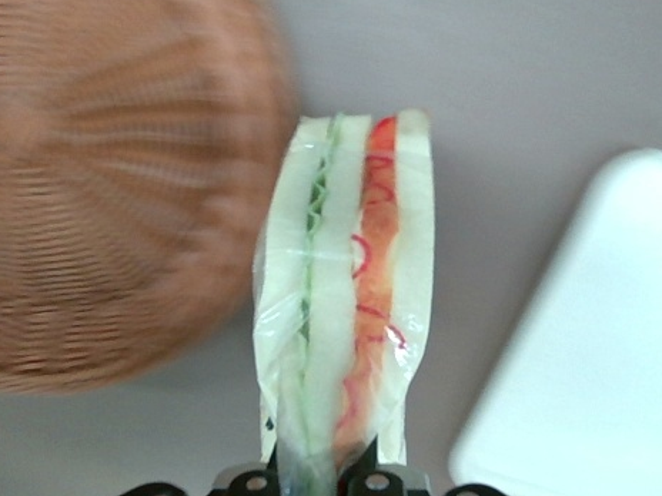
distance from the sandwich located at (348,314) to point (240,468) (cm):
4.4
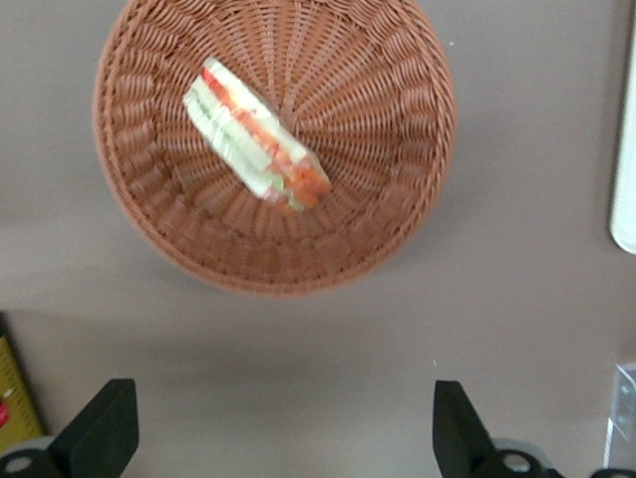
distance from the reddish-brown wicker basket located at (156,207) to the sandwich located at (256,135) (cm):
13.9
